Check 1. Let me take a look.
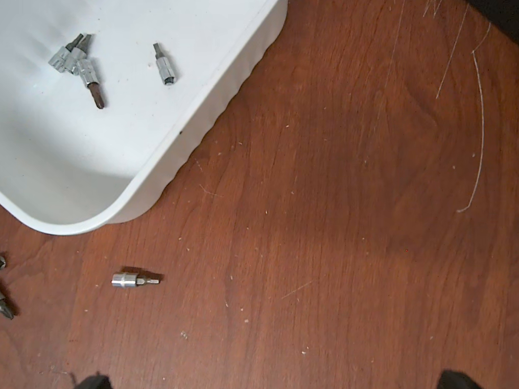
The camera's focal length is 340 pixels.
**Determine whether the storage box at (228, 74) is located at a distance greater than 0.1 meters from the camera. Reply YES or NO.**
YES

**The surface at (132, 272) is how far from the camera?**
Close to 0.259 meters.

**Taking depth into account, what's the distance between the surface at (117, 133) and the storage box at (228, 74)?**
Just about 0.109 meters.

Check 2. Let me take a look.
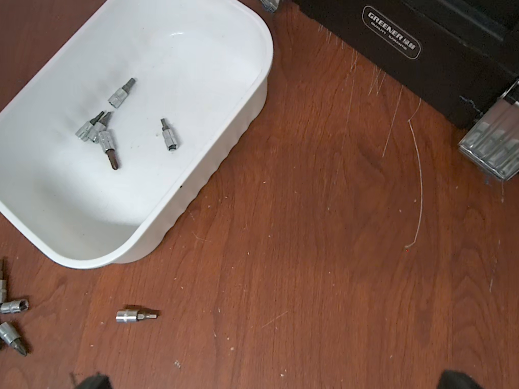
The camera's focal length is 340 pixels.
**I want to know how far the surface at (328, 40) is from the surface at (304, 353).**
The distance is about 0.281 meters.

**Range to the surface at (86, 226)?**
0.325 meters.

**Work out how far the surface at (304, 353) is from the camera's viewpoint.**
About 0.274 meters.

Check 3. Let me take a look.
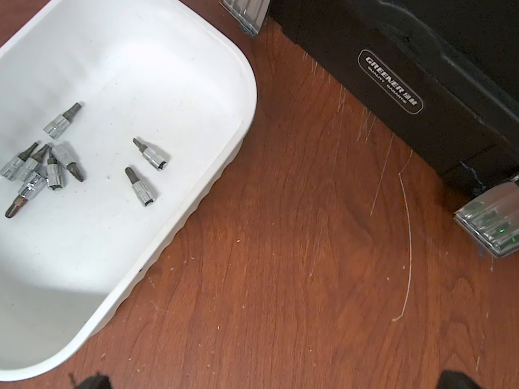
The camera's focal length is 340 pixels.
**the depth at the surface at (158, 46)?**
It's about 0.310 meters away.

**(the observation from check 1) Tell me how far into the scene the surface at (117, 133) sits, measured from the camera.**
0.274 meters from the camera.

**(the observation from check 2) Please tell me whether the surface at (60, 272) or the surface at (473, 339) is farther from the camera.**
The surface at (60, 272), it's more distant.

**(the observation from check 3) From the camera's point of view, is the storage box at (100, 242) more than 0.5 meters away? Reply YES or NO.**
NO

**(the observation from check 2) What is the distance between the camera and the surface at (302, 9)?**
Close to 0.364 meters.

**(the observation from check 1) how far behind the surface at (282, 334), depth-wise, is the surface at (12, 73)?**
Depth difference is 0.038 meters.

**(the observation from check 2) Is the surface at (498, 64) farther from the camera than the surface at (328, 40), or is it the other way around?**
The farther one is the surface at (328, 40).

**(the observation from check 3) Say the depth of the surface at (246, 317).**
Estimated at 0.265 meters.

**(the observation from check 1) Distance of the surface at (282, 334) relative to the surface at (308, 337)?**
It comes to 0.018 meters.

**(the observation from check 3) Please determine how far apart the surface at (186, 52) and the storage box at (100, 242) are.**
0.160 meters

